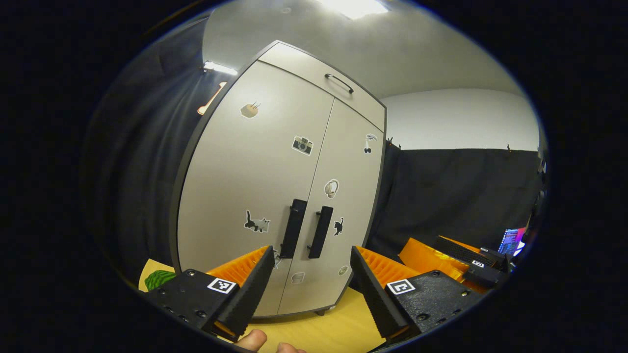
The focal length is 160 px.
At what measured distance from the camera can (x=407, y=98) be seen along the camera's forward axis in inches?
80.99

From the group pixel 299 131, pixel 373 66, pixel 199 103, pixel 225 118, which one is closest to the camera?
pixel 225 118

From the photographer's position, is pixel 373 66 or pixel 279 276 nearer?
pixel 279 276

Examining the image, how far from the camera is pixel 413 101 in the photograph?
6.445 feet

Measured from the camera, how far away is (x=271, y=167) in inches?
11.62

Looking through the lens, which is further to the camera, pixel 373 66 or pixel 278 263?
pixel 373 66

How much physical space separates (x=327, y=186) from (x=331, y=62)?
8.726ft

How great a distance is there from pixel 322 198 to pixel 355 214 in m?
0.13

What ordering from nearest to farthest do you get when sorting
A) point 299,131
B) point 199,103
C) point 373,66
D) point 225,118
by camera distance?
point 225,118, point 299,131, point 199,103, point 373,66

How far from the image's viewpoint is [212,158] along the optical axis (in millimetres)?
231

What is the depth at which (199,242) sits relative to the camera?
207 millimetres

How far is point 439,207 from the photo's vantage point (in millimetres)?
652

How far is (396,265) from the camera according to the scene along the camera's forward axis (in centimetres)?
9.2

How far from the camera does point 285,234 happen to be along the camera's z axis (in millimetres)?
276

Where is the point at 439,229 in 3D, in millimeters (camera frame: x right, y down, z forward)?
(660, 306, 589)

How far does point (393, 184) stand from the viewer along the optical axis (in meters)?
0.92

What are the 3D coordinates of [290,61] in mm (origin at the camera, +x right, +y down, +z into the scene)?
(-68, -378, 323)

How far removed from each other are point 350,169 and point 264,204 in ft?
0.80

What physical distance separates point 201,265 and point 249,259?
0.731ft

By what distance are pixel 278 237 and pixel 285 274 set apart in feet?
0.39

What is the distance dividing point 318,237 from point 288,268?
0.382ft

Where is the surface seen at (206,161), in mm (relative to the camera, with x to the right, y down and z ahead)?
(-187, -35, 225)

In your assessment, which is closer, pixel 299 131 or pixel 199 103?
pixel 299 131
